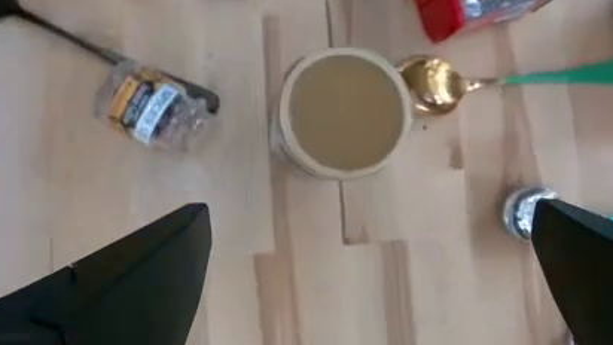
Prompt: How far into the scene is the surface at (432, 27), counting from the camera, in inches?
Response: Roughly 12.4 in

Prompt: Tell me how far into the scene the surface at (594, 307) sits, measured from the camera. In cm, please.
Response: Roughly 9.0 cm

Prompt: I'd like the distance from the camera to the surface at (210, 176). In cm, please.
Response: Roughly 31.0 cm

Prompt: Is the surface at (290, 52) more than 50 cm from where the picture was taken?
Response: No

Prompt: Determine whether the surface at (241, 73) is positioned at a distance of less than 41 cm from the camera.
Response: Yes

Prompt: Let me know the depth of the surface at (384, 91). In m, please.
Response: Roughly 0.211 m

